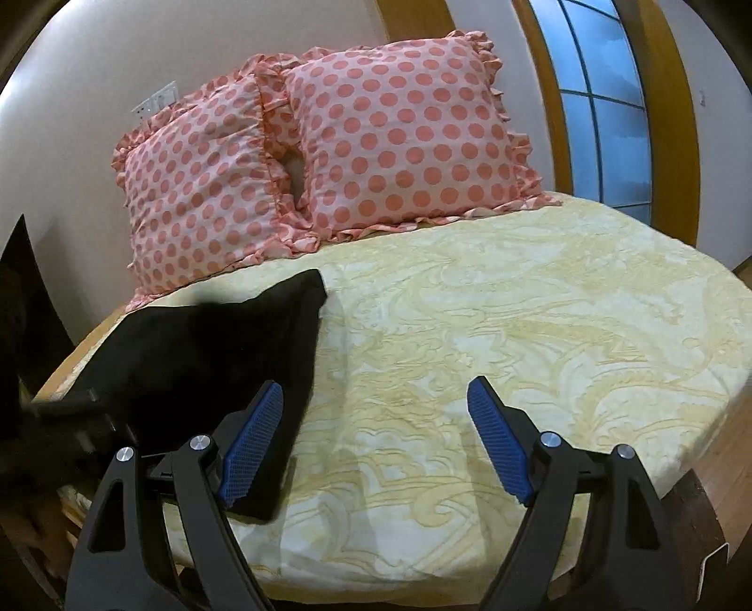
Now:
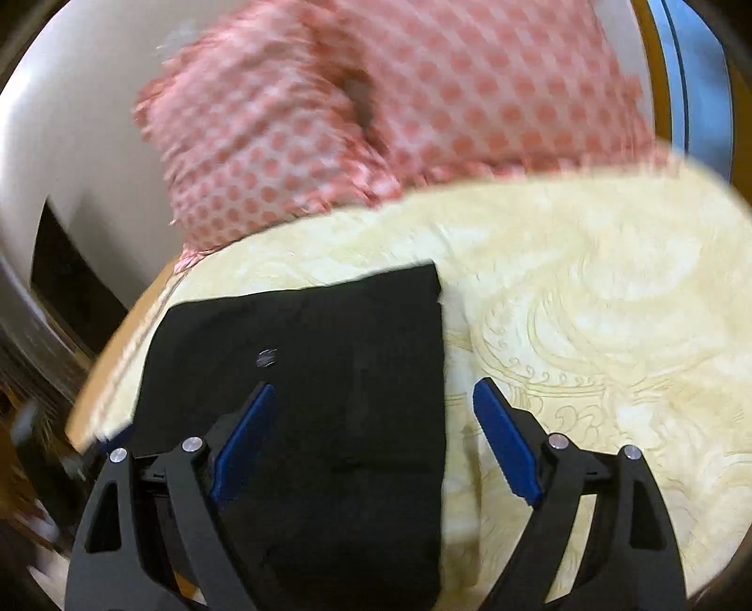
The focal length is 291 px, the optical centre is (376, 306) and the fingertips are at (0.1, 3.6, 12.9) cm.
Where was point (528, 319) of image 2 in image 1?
[390, 304]
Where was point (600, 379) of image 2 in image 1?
[439, 325]
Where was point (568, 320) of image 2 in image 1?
[420, 301]
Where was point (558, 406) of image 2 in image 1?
[403, 343]
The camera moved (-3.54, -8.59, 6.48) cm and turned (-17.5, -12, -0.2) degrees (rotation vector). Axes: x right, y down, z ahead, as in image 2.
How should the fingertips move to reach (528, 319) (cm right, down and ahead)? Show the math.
Same point in image 1: (390, 304)
Lens distortion: noticeable, but triangulation still works here
Without the rotation = (390, 304) rotated by (17.5, 12, 0.2) degrees = (456, 210)
Disparity in y = 210 - 319 = -109 px
Pixels from centre = 210 - 306 = -96 px
Depth = (focal length · move down - pixels from centre · move ahead) / disparity = (291 · (-8.59) - (-96) · 6.48) / (-109) = (-2499.69 - (-622.08)) / (-109) = -1877.61 / (-109) = 17.2 cm
Right of the camera ≈ 10.0 cm
Down from the camera ≈ 0.8 cm
From the fingertips = (right, down, depth) - fingertips = (10.0, 0.8, 17.2) - (0.1, 3.6, 12.9) = (9.9, -2.8, 4.3) cm
Between the fingers? no
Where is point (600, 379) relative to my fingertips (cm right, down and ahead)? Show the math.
Same point in image 1: (439, 325)
Lens distortion: too large to triangulate
Estimated depth ≈ 12.2 cm
Right of the camera ≈ 12.4 cm
Down from the camera ≈ 4.0 cm
From the fingertips = (right, down, depth) - fingertips = (12.4, 4.0, 12.2) - (0.1, 3.6, 12.9) = (12.3, 0.4, -0.7) cm
Between the fingers? no
